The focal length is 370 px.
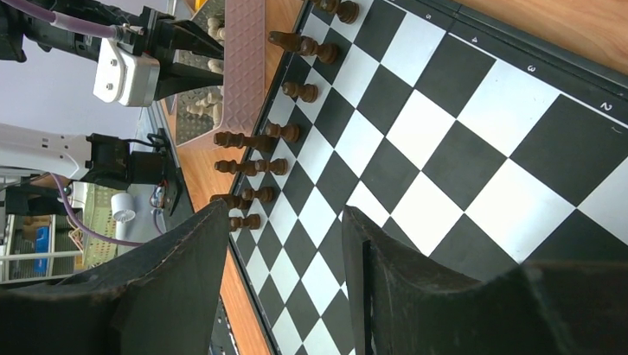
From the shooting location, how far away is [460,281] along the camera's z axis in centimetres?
7.3

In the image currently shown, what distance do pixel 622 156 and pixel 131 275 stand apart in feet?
0.573

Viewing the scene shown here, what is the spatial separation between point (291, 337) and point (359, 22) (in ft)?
0.850

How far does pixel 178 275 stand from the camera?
0.087 meters

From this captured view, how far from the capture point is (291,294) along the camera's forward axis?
0.320 metres

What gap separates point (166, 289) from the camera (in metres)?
0.079

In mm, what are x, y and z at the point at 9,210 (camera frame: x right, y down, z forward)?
(-800, 87, 936)

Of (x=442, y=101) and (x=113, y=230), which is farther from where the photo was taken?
(x=113, y=230)

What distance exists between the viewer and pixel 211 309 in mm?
118

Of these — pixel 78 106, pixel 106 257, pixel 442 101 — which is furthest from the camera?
pixel 106 257

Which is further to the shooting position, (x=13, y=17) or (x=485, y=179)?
(x=13, y=17)

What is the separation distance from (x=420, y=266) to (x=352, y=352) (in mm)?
203

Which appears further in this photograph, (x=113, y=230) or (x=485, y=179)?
(x=113, y=230)

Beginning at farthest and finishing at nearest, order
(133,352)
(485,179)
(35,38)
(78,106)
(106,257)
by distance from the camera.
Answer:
(106,257), (78,106), (35,38), (485,179), (133,352)

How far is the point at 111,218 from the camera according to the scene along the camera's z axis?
0.993 m

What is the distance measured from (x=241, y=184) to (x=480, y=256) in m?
0.275

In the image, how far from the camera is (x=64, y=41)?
336 millimetres

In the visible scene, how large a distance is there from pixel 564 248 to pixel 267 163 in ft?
0.739

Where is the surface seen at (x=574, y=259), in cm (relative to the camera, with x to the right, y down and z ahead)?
(10.8, 3.4, 15.8)

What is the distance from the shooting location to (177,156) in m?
0.675

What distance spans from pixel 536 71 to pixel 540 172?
0.047m

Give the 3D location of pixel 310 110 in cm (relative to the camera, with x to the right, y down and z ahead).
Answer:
(-0.4, -5.7, 31.1)

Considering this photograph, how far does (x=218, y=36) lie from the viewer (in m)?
0.488
